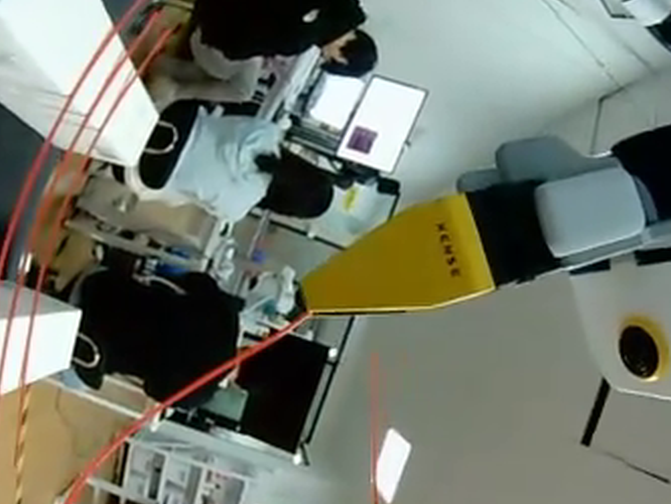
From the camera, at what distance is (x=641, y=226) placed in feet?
0.32

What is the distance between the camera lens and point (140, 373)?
4.364ft

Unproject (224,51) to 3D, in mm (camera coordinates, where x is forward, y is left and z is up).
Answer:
(1492, 435, 797)

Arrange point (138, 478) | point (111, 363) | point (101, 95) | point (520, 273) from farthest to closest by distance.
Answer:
point (138, 478)
point (111, 363)
point (101, 95)
point (520, 273)

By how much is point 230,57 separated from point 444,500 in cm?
288.4

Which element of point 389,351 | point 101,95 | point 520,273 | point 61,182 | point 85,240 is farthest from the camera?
point 389,351

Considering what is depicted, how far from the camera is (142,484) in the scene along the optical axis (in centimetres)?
377.9

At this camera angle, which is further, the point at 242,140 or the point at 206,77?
the point at 206,77

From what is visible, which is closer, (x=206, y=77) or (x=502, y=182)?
(x=502, y=182)

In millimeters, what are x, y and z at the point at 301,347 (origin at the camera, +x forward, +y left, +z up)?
(2205, 185, -501)

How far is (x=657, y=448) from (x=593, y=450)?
1.251 feet

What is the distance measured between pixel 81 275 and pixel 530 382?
237.7 centimetres

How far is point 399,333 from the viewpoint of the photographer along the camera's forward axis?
4.78 meters

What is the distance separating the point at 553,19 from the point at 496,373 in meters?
2.44

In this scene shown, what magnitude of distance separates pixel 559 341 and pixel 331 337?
436.0 centimetres

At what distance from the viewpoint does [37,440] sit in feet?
5.94

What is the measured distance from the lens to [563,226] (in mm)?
100

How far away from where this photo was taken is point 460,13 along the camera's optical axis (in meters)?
2.51

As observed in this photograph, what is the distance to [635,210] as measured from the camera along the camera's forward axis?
9.8 centimetres

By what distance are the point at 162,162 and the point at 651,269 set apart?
1300 mm

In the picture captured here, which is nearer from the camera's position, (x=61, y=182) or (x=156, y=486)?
(x=61, y=182)

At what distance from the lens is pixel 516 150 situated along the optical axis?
12.0cm

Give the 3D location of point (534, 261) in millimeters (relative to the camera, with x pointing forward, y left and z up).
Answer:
(105, -53, -1)
